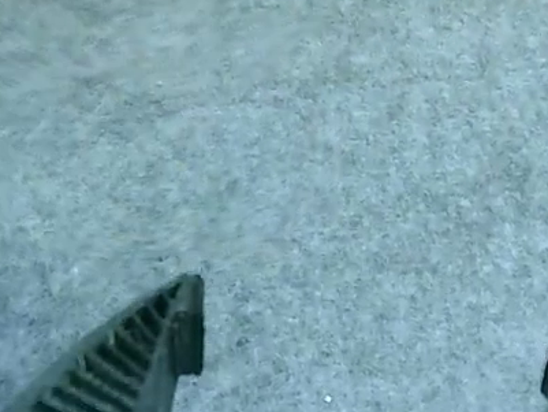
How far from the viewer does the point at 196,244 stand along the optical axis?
216 millimetres

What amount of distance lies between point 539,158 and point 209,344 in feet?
0.513

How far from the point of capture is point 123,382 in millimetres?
94

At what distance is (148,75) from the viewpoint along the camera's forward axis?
24.2 centimetres

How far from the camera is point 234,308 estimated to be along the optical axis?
211mm

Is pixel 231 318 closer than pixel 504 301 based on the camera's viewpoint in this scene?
Yes

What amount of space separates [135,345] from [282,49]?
0.605 ft

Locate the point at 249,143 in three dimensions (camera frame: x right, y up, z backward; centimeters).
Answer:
(-1.0, 2.4, -23.8)

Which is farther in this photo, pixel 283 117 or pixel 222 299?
pixel 283 117

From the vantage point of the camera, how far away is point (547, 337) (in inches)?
9.04

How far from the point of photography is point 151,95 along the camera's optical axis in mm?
239

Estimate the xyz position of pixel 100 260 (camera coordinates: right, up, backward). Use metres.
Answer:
(-0.058, -0.018, -0.207)

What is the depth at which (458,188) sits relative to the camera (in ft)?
0.811

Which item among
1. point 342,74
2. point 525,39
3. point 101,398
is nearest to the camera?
point 101,398

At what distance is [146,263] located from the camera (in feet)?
0.688

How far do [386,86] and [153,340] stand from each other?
187mm

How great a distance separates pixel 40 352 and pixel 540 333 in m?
0.173

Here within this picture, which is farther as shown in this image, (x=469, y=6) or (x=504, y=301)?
(x=469, y=6)

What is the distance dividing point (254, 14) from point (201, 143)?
0.231 ft

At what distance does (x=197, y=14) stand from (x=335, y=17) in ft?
0.203

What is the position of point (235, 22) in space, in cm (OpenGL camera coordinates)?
(-1.6, 7.9, -26.2)

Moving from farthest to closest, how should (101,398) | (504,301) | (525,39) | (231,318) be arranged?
(525,39) > (504,301) > (231,318) > (101,398)

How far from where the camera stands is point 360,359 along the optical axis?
0.700 ft
